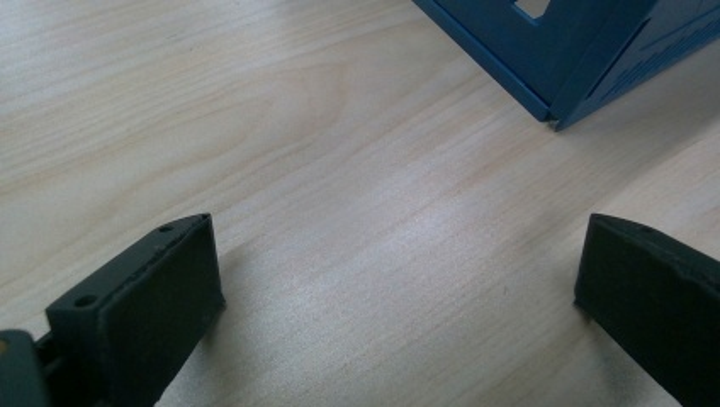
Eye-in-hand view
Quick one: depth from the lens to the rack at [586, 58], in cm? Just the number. 10.2
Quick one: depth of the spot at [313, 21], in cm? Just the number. 14.7
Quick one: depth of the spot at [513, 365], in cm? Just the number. 8.9
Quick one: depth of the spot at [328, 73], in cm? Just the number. 13.4
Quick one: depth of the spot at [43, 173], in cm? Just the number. 11.4
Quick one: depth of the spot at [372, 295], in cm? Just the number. 9.7
